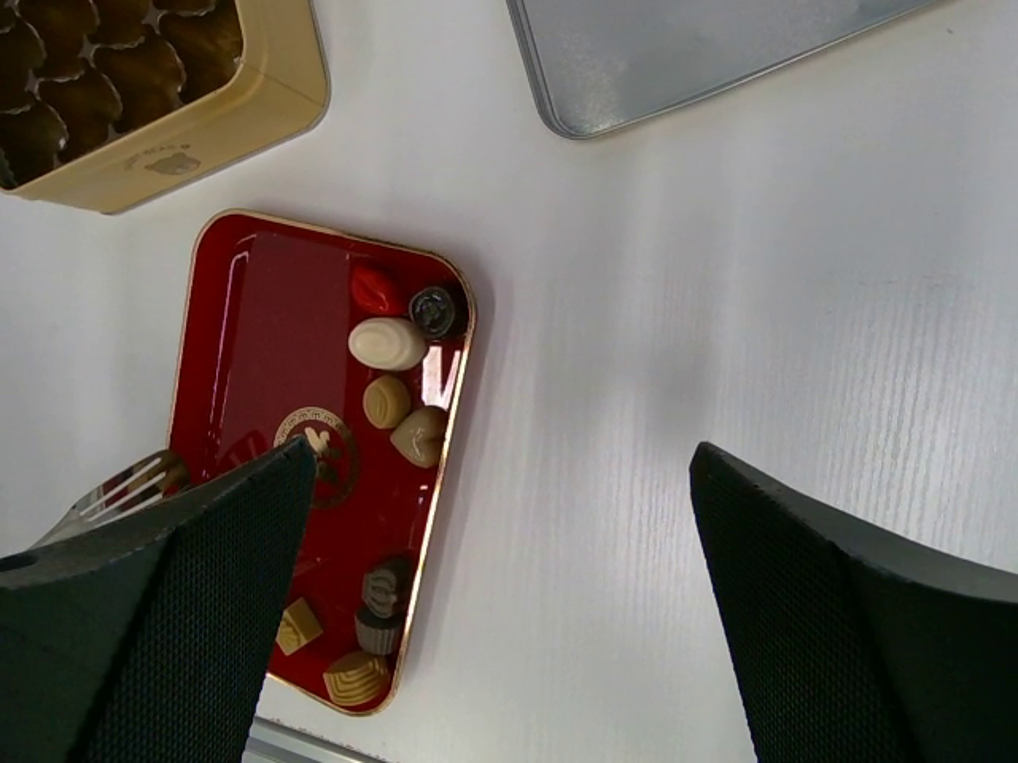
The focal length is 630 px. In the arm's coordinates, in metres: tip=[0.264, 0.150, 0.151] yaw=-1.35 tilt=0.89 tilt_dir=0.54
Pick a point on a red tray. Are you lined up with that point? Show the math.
Red tray: at (266, 372)
Spot straight below the gripper: (617, 408)
Offset right in the image: about -0.192 m
Offset up in the image: about 0.013 m
Image right, in the arm's axes = (cos(yaw), sin(yaw)) = (cos(-1.35), sin(-1.35)) = (0.219, -0.976)
Image up, in the arm's axes = (-sin(yaw), cos(yaw)) = (0.976, 0.219)
Move = offset right * image right + offset up * image up = -0.192 * (0.219, -0.976) + 0.013 * (0.976, 0.219) = (-0.029, 0.190) m
Target = tip + move = (0.264, 0.150) + (-0.029, 0.190) = (0.235, 0.340) m
Distance to move = sqrt((-0.029)^2 + 0.190^2) = 0.192 m
Lined up (within 0.02 m)? 0.192 >= 0.02, so no
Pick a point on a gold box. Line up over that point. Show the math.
Gold box: at (274, 99)
Spot straight below the gripper: (617, 408)
Offset right in the image: about -0.150 m
Offset up in the image: about 0.140 m
Image right, in the arm's axes = (cos(yaw), sin(yaw)) = (cos(-1.35), sin(-1.35)) = (0.219, -0.976)
Image up, in the arm's axes = (-sin(yaw), cos(yaw)) = (0.976, 0.219)
Move = offset right * image right + offset up * image up = -0.150 * (0.219, -0.976) + 0.140 * (0.976, 0.219) = (0.104, 0.177) m
Target = tip + move = (0.264, 0.150) + (0.104, 0.177) = (0.368, 0.327) m
Distance to move = sqrt(0.104^2 + 0.177^2) = 0.205 m
Already lined up (within 0.02 m)? 0.205 >= 0.02, so no
